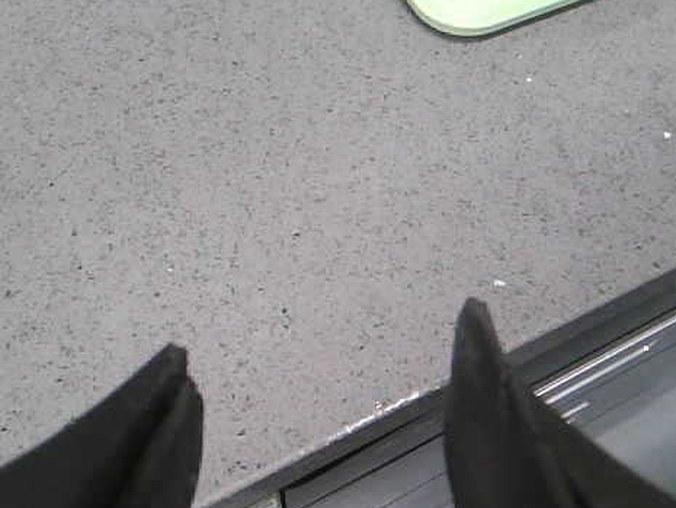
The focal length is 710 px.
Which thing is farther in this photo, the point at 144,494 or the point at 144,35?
the point at 144,35

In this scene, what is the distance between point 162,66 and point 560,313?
0.256m

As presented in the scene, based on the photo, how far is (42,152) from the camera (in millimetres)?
375

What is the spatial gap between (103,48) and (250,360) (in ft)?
0.699

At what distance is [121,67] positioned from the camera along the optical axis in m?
0.406

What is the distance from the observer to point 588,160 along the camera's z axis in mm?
382

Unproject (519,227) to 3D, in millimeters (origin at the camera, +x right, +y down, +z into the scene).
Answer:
(92, -13, 360)

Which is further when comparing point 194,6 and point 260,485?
point 194,6

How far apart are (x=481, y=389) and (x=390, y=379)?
0.212 m

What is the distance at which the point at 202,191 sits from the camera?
36.6cm

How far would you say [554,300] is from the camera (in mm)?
340

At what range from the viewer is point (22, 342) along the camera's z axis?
32.3 cm

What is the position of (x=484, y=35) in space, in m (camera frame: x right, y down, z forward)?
(0.088, -0.131, 0.426)

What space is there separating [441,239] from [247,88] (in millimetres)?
141

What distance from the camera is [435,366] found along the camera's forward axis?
1.057 ft

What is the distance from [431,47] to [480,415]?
1.134 feet

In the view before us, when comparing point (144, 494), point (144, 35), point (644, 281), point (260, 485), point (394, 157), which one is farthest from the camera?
point (144, 35)

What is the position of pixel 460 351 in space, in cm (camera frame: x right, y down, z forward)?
(2.1, 1.7, 12.3)

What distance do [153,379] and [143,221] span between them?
265mm

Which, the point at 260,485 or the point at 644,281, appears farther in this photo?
the point at 644,281

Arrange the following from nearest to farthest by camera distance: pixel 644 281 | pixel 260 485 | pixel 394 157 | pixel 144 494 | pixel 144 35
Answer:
1. pixel 144 494
2. pixel 260 485
3. pixel 644 281
4. pixel 394 157
5. pixel 144 35

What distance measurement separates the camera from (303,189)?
1.208 ft

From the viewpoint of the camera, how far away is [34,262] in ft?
1.125
